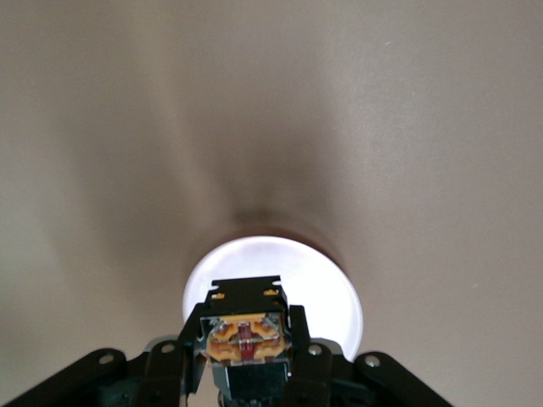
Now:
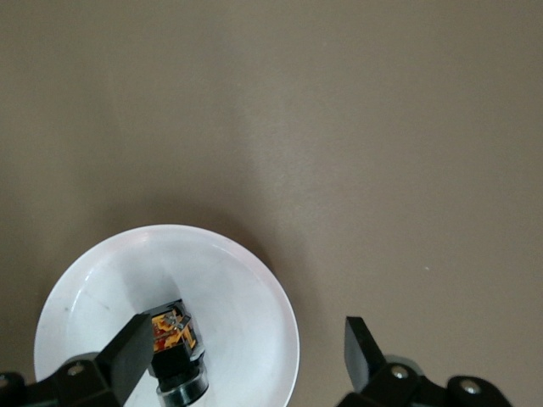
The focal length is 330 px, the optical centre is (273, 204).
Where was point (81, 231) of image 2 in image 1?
[212, 233]
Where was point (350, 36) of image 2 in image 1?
[437, 89]
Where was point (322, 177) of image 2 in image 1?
[395, 208]
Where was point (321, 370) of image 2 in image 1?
[376, 345]
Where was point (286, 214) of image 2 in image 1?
[361, 234]
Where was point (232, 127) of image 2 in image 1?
[325, 165]
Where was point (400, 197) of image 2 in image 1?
[460, 229]
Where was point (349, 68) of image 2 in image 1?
[431, 118]
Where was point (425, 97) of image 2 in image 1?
[500, 146]
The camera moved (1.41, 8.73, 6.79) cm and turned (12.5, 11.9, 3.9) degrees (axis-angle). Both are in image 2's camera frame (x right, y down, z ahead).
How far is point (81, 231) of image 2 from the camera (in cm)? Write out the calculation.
In image 1: (212, 233)
Lens distortion: small
Without the rotation = (212, 233) rotated by (-12.5, -11.9, -3.9) degrees = (137, 320)
Parallax in y = 320 - 231 = 89 px
Pixels from centre = 320 - 204 = 116 px
Depth = (focal length · move down - pixels from centre · move ahead) / parallax = (330 · 8.73 - 116 · 6.79) / 89 = (2880.9 - 787.64) / 89 = 2093.26 / 89 = 23.5 cm
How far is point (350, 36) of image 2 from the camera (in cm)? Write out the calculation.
In image 1: (437, 89)
Lens distortion: small
Without the rotation = (437, 89) rotated by (-12.5, -11.9, -3.9) degrees = (348, 163)
Parallax in y = 163 - 36 = 127 px
Pixels from centre = 163 - 204 = -41 px
Depth = (focal length · move down - pixels from centre · move ahead) / parallax = (330 · 8.73 - (-41) · 6.79) / 127 = (2880.9 - (-278.39)) / 127 = 3159.29 / 127 = 24.9 cm
